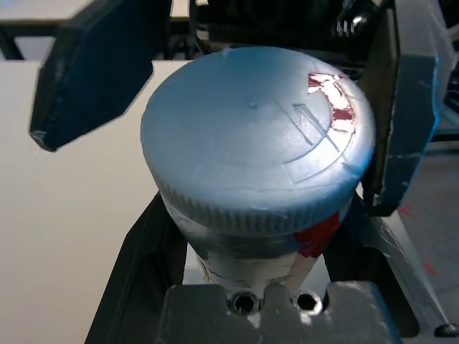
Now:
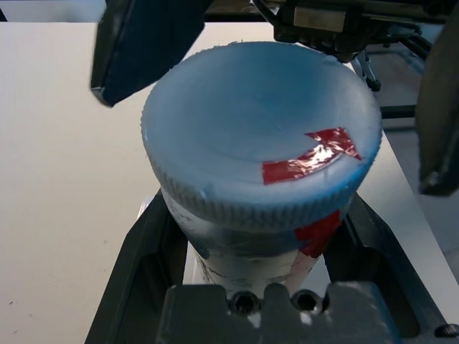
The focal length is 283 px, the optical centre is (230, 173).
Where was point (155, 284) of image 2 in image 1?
on the gripper
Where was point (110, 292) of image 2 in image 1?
on the gripper
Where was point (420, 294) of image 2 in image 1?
on the gripper
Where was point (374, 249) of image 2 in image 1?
on the gripper
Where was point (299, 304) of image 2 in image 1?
on the gripper
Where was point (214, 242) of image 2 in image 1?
on the gripper
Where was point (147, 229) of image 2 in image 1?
on the gripper
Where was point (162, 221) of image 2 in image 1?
on the gripper
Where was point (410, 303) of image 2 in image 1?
on the gripper
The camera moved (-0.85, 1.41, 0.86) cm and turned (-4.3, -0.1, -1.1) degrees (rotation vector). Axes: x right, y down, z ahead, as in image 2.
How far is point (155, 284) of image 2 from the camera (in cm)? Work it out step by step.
Same point in image 1: it moves with the camera, so can't triangulate
Depth by eye ≈ 8.3 cm
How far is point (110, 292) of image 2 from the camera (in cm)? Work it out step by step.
Same point in image 1: it moves with the camera, so can't triangulate
Depth by eye ≈ 7.0 cm
